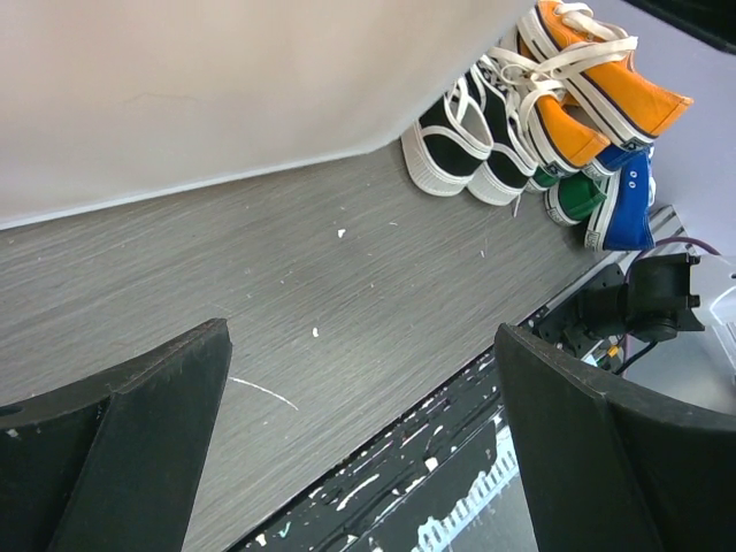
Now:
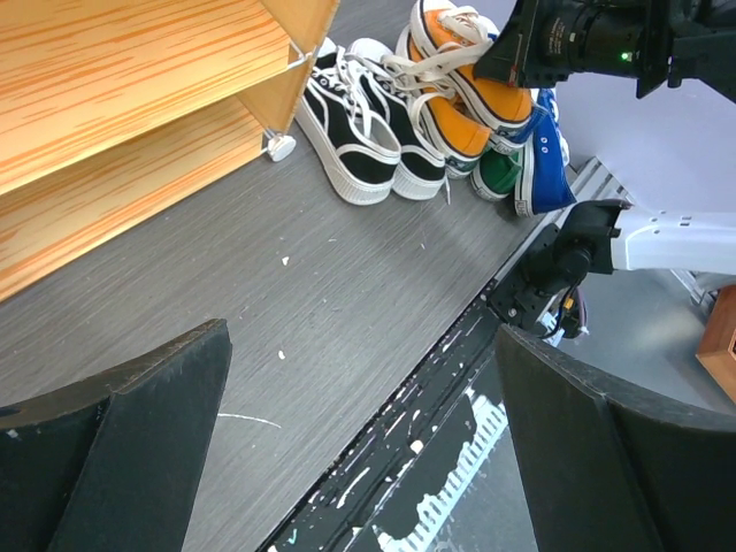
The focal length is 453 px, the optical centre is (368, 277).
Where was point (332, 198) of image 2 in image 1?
[404, 179]
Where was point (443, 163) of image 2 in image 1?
[532, 172]
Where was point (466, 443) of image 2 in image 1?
[482, 472]
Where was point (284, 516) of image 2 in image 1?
[280, 506]
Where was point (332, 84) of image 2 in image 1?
hidden
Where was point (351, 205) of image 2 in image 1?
[421, 191]
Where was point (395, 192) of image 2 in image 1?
[468, 190]
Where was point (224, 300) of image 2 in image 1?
[269, 259]
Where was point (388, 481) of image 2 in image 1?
[394, 493]
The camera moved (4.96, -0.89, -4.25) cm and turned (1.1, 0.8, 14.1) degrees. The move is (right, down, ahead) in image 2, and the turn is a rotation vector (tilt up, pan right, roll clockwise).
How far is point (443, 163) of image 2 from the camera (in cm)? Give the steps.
Same point in image 1: (532, 172)
Lens distortion: small
Corrected for the turn = (532, 172) rotated by (-1.1, -0.8, -14.1) degrees = (495, 146)
Shift in x = 495 - 443 = 52 px
Pixels from centre = 495 - 368 = 127 px
Depth = (focal length · move right - pixels from centre · move ahead) / shift = (453 · 4.96 - 127 · (-4.25)) / 52 = (2246.88 - (-539.75)) / 52 = 2786.63 / 52 = 53.6 cm
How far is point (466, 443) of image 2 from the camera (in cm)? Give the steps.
Same point in image 1: (482, 472)
Lens distortion: small
Corrected for the turn = (482, 472) rotated by (-1.1, -0.8, -14.1) degrees = (521, 448)
Shift in x = 521 - 466 = 55 px
Pixels from centre = 521 - 368 = 153 px
Depth = (focal length · move right - pixels from centre · move ahead) / shift = (453 · 4.96 - 153 · (-4.25)) / 55 = (2246.88 - (-650.25)) / 55 = 2897.13 / 55 = 52.7 cm
